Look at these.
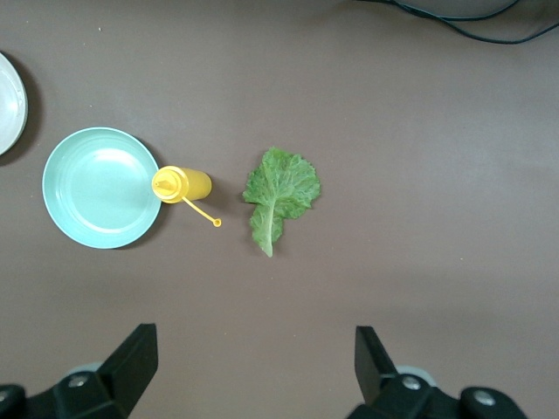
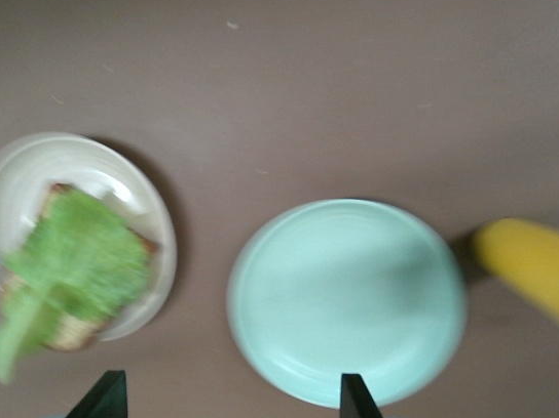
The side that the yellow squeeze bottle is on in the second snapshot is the right.
